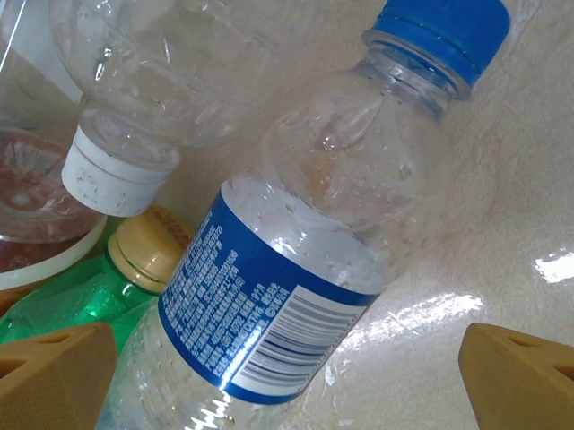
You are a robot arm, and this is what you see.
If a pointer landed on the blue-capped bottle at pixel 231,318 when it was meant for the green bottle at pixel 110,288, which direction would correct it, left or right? left
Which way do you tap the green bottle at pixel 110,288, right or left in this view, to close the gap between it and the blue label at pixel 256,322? right
